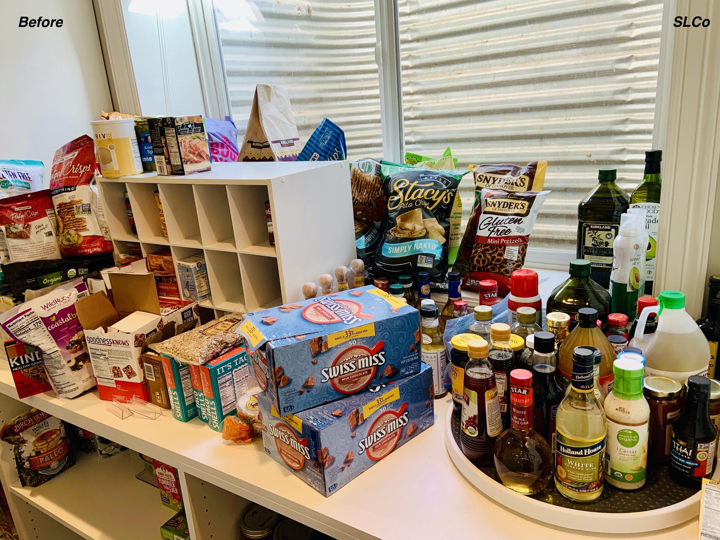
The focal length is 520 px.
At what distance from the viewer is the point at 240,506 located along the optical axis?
1386 millimetres

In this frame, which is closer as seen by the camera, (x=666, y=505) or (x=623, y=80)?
(x=666, y=505)

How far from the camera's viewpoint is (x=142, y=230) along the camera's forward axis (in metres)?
1.73

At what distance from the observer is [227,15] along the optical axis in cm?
228

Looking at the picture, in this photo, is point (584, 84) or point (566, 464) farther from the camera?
point (584, 84)

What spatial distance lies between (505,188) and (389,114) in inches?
24.4

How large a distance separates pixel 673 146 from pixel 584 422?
69 centimetres

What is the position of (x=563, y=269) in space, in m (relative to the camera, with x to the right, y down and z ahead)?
(0.67, 0.00, 1.69)

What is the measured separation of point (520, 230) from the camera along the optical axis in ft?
4.90

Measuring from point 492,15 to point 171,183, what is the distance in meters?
1.15

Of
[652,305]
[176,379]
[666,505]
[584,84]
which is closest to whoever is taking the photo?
[666,505]

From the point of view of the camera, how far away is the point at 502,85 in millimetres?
1706

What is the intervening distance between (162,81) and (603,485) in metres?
2.28

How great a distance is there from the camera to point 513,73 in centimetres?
168

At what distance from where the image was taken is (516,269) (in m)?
1.52

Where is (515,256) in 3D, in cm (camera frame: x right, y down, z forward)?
(46, -4, 151)

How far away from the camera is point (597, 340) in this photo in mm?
971

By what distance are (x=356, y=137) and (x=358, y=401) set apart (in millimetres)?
1325

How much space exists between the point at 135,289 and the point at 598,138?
57.4 inches

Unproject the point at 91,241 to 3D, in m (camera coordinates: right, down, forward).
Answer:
(-0.94, -0.10, 1.82)

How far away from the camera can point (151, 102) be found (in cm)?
231

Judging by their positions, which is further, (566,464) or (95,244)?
(95,244)

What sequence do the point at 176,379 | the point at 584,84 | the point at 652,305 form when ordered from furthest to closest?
the point at 584,84 → the point at 176,379 → the point at 652,305
